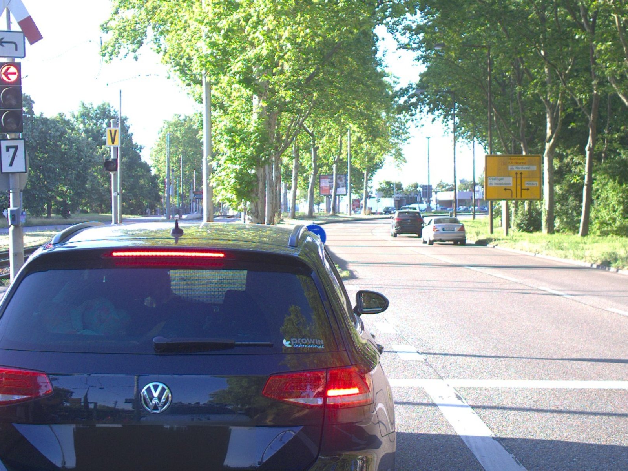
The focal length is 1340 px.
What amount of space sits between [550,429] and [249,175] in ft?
103

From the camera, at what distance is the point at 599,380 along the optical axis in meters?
12.3

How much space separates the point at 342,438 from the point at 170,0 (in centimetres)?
4920

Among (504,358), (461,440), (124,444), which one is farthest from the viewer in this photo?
(504,358)

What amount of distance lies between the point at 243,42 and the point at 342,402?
36662 mm

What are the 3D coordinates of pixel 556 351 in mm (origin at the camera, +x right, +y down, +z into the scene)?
(2654, 1265, 14755)

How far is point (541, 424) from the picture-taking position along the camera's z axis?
31.9 ft

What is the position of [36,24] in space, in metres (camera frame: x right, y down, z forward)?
(-3.19, -2.42, 15.42)

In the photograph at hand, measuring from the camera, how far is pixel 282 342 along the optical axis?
4.86 m

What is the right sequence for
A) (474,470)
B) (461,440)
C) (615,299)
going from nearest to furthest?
(474,470), (461,440), (615,299)

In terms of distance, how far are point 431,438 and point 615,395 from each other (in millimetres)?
2893

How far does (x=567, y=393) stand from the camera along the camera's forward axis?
449 inches

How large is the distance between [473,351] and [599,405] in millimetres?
4005

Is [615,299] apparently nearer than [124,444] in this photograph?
No

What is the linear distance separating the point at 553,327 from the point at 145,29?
4757 centimetres

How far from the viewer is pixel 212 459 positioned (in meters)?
4.71

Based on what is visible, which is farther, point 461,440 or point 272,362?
point 461,440

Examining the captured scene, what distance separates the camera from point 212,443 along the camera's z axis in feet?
15.5

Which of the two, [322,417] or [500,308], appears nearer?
[322,417]

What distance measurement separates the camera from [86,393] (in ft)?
15.6

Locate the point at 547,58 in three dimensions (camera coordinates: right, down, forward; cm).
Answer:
(1314, -988, 7586)

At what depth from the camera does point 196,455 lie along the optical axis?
187 inches

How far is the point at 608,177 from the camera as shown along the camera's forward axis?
7646 centimetres
